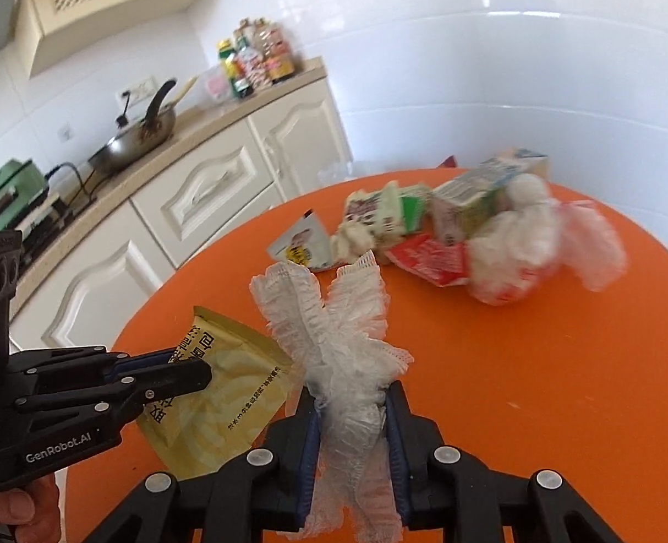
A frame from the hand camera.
Prompt: Checking: how far is the surface at column 372, row 392 from the surface at column 307, row 455?
Response: 3.5 centimetres

Prompt: Is the surface at column 274, row 283 nearer to the point the photo was taken from than the surface at column 465, row 370? Yes or no?
Response: yes

Prompt: Give a pixel on the frilly white cap, and its distance along the optical axis in cm. Don't guess: give "null" if it isn't shown.
Response: column 340, row 338, 11.6 centimetres

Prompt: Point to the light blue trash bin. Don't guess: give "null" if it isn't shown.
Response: null

